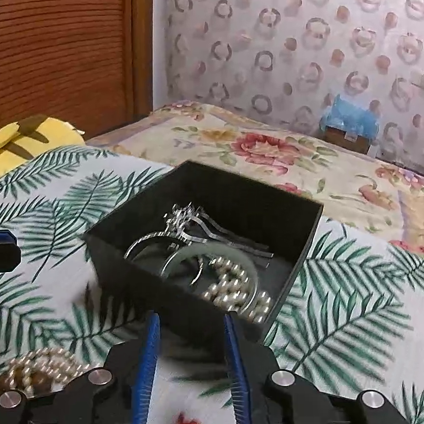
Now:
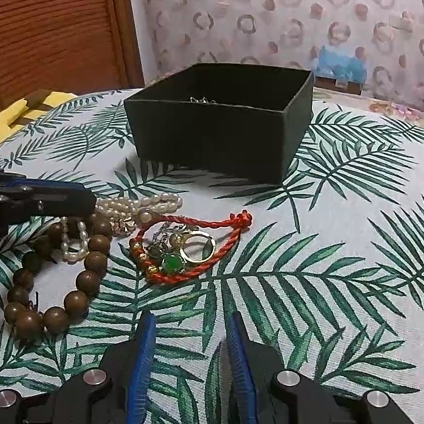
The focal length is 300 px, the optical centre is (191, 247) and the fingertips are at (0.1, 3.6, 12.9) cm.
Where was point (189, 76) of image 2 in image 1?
[174, 183]
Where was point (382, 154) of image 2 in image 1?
[376, 315]
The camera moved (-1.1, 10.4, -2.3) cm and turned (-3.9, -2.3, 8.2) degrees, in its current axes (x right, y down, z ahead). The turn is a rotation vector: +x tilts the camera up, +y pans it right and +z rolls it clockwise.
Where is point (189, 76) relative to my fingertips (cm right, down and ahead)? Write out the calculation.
Match in image 1: (174, 183)
Lens distortion: too large to triangulate
Estimated depth ~ 27.3 cm
Right of the camera ~ -0.2 cm
Down from the camera ~ -17.6 cm
From the fingertips = (right, down, depth) - fingertips = (-0.2, -17.6, 27.3) - (0.1, 3.6, 12.9) = (-0.3, -21.2, 14.4) cm
Would closing now pinch that exact spot? no
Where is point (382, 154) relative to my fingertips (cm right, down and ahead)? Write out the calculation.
Match in image 1: (376, 315)
Lens distortion: too large to triangulate
Estimated depth ~ 22.1 cm
Right of the camera ~ 17.2 cm
Down from the camera ~ -8.4 cm
From the fingertips = (right, down, depth) - fingertips = (17.2, -8.4, 22.1) - (0.1, 3.6, 12.9) = (17.1, -12.0, 9.2) cm
Would closing now pinch that exact spot? no
